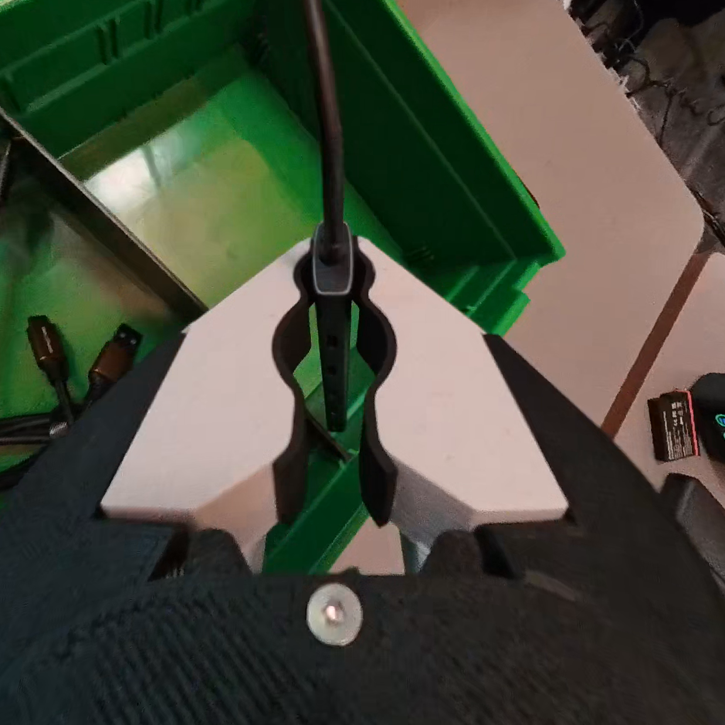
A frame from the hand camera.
The table at column 533, row 63 is how far from the camera? Don't use digits. -> thirty-six centimetres
The spot at column 126, row 256 is how far from the camera? Don't use digits. -> twenty-one centimetres
The dark divider at column 94, row 209 is how far from the camera? Don't use digits. -> seventeen centimetres
The green bin at column 435, row 112 is how far from the camera? Don't use digits. -> twenty-one centimetres
The spot at column 683, row 61 is how far from the camera? Don't use digits. -> one hundred sixty-two centimetres
The spot at column 579, row 461 is how far from the camera? Don't use digits. -> eight centimetres
Tell which is farther away: the spot at column 24, row 196 or the spot at column 171, row 373. -> the spot at column 24, row 196
